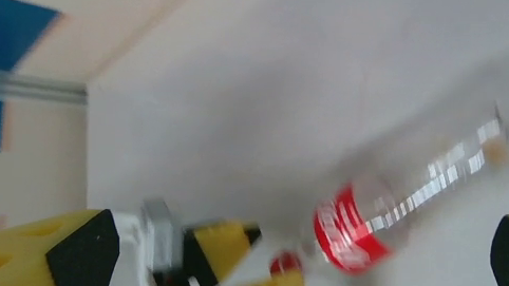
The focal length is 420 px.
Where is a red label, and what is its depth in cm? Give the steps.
Position in the image: (346, 239)
Endpoints: (327, 202), (366, 268)
Apparent span = √((366 - 327)² + (268 - 202)²) = 77 px
Actual span ≈ 5.6 cm
Distance from the camera = focal length × actual span / apparent span = 420 × 5.6 / 77 = 30.5 cm
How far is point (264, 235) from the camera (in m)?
0.445
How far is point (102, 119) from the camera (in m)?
0.768
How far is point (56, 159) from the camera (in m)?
0.804
